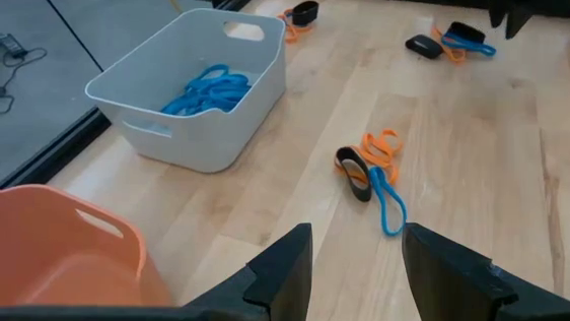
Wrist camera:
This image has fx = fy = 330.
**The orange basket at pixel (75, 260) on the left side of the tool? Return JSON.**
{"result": true}

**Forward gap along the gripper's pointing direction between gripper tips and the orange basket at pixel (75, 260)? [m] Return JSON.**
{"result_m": 0.14}

